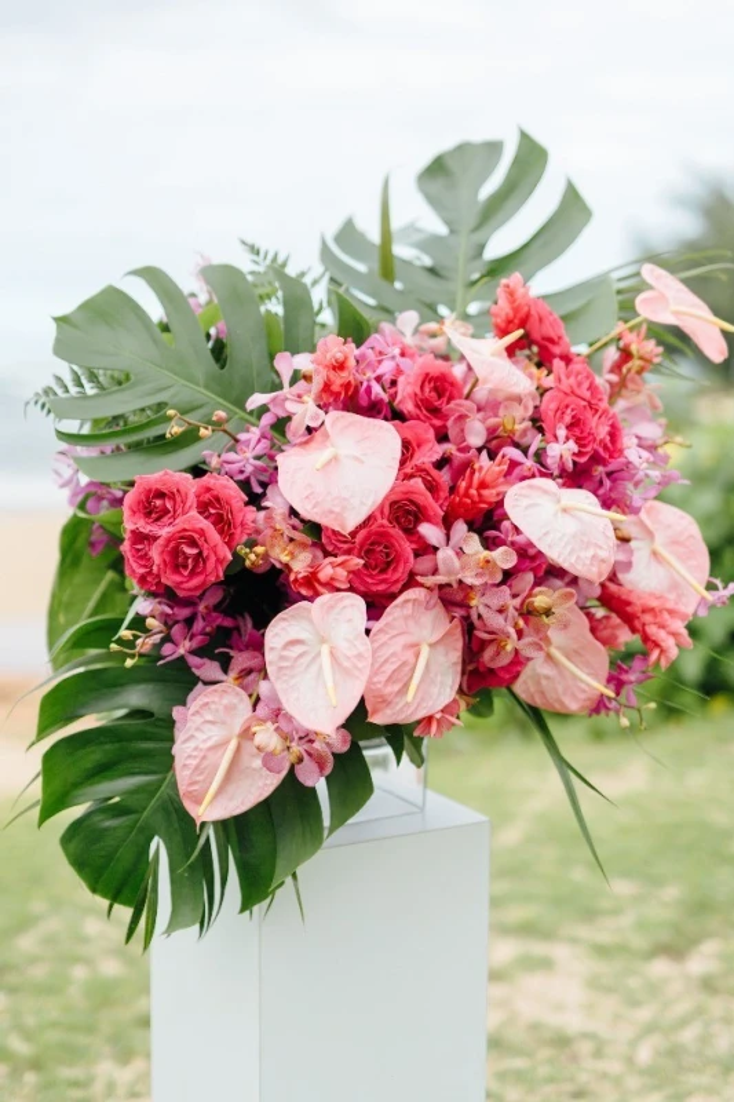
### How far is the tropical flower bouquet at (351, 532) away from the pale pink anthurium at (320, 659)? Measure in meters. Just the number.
0.13

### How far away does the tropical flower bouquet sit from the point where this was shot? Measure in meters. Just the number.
1.63

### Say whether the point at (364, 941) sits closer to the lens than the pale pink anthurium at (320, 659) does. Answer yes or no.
No.

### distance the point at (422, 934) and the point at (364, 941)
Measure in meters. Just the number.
0.08

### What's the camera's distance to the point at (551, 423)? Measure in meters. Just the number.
1.69

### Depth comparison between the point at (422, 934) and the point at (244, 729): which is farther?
point at (422, 934)

